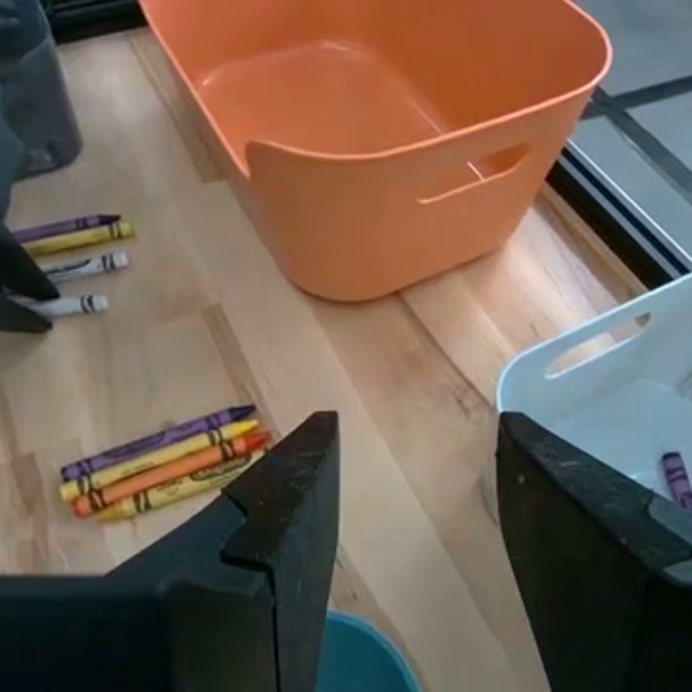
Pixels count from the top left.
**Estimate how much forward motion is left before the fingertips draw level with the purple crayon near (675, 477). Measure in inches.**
6.1 in

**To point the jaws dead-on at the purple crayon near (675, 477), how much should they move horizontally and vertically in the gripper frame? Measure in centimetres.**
Right: 13.1 cm, then down: 10.4 cm

